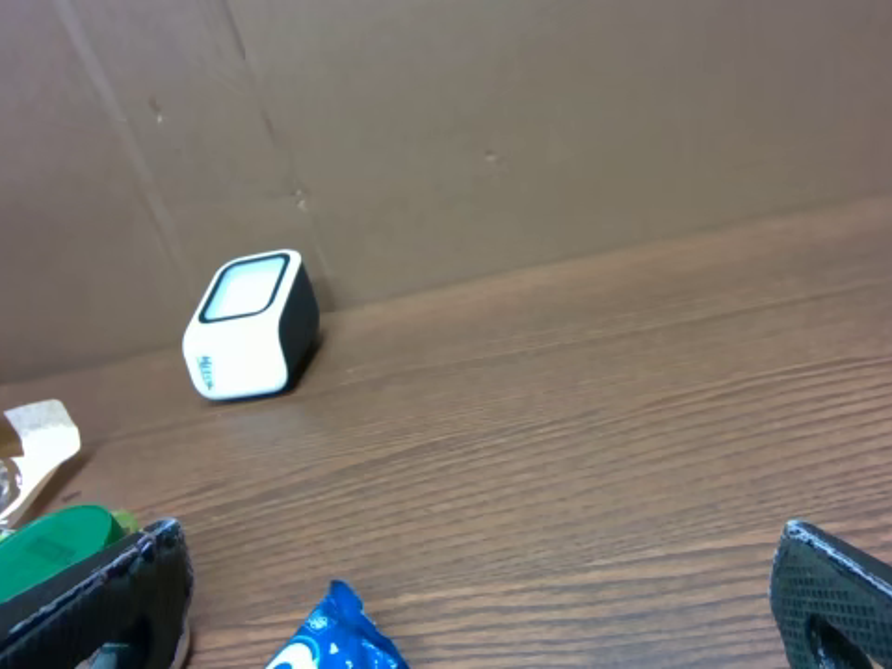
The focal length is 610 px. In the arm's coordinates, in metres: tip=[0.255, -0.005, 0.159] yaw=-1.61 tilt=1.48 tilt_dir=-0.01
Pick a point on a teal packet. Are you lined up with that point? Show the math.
Teal packet: pixel (337, 642)
Spot straight below the gripper: below the picture
Offset right in the picture ≈ -0.092 m
Offset up in the picture ≈ 0.085 m
Picture right, in the arm's axes = (cos(yaw), sin(yaw)) = (cos(-1.61), sin(-1.61)) = (-0.039, -0.999)
Picture up, in the arm's axes = (-sin(yaw), cos(yaw)) = (0.999, -0.039)
Move = offset right * picture right + offset up * picture up = -0.092 * (-0.039, -0.999) + 0.085 * (0.999, -0.039) = (0.089, 0.089) m
Target = tip + move = (0.255, -0.005) + (0.089, 0.089) = (0.344, 0.084) m
Distance to move = sqrt(0.089^2 + 0.089^2) = 0.126 m
Lined up (within 0.02 m)? 0.126 >= 0.02, so no
